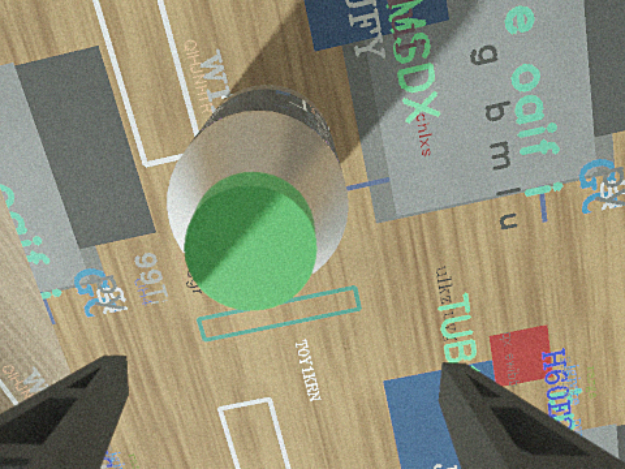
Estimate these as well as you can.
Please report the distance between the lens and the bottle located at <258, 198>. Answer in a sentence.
The bottle located at <258, 198> sits 5.6 inches from the camera.
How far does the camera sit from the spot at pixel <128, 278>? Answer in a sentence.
From where the picture was taken, the spot at pixel <128, 278> is about 10.5 inches away.
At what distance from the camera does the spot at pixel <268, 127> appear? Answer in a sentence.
The distance from the camera to the spot at pixel <268, 127> comes out to 6.6 inches.
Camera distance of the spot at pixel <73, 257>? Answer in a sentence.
The spot at pixel <73, 257> sits 10.3 inches from the camera.
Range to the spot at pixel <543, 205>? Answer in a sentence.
The range from the camera to the spot at pixel <543, 205> is 10.3 inches.
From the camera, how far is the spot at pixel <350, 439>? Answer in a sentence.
The camera is separated from the spot at pixel <350, 439> by 11.6 inches.
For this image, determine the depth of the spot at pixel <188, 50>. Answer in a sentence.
The distance from the camera to the spot at pixel <188, 50> is 9.3 inches.
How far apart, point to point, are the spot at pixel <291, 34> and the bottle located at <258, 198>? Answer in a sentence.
The real-world distance between the spot at pixel <291, 34> and the bottle located at <258, 198> is approximately 4.5 inches.
